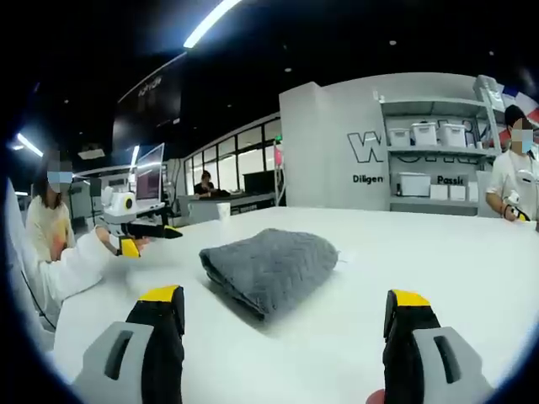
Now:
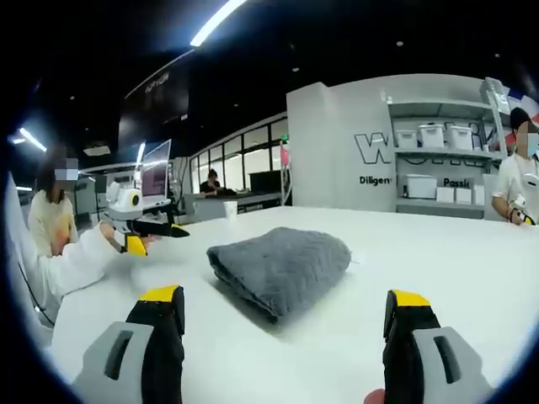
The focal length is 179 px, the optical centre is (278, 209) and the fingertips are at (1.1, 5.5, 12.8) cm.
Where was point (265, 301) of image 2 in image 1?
[252, 300]
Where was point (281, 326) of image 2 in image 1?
[269, 324]
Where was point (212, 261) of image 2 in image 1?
[204, 262]
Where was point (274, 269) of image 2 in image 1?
[262, 270]
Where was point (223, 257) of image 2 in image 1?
[214, 259]
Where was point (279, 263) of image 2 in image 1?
[266, 263]
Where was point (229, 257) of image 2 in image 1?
[220, 258]
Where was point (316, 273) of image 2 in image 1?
[301, 272]
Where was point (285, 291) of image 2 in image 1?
[271, 290]
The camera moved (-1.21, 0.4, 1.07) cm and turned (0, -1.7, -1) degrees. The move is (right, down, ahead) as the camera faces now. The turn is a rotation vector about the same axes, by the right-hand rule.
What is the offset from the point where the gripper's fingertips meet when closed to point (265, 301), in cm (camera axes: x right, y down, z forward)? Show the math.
Same point in image 1: (252, 300)
Lens distortion: small
With the camera's turn undone = (252, 300) rotated by (0, 1.7, 1) degrees = (256, 299)
Parallax in x = 256 - 265 = -9 px, too small to triangulate
Depth by eye ≈ 17.8 cm
Right of the camera ≈ -1.4 cm
Down from the camera ≈ 10.1 cm
Offset = (right, down, depth) - fingertips = (-1.4, 10.1, 17.8) - (1.1, 5.5, 12.8) = (-2.5, 4.6, 5.0) cm
Would closing now pinch that exact spot? no
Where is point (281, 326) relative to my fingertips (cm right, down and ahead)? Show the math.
Same point in image 1: (269, 324)
Lens distortion: too large to triangulate
Depth by eye ≈ 17.7 cm
Right of the camera ≈ 0.3 cm
Down from the camera ≈ 13.7 cm
Offset = (right, down, depth) - fingertips = (0.3, 13.7, 17.7) - (1.1, 5.5, 12.8) = (-0.8, 8.2, 4.9) cm
Would closing now pinch that exact spot? no
